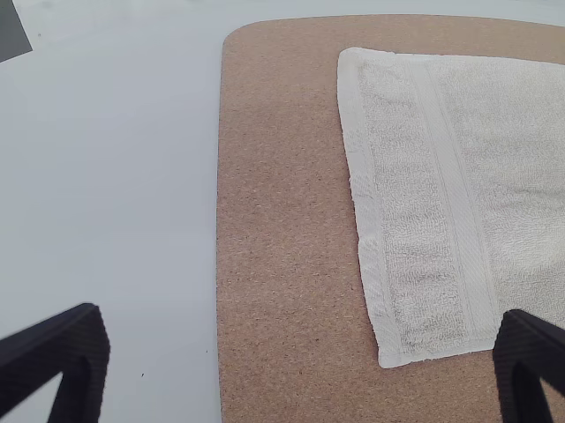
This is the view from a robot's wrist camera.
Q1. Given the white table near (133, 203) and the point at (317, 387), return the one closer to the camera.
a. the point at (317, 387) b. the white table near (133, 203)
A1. a

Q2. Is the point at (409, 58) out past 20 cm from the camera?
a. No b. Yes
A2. b

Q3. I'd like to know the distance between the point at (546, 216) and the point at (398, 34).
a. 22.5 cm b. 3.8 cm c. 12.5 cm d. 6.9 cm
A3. a

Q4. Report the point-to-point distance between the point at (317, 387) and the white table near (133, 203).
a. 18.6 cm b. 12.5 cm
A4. a

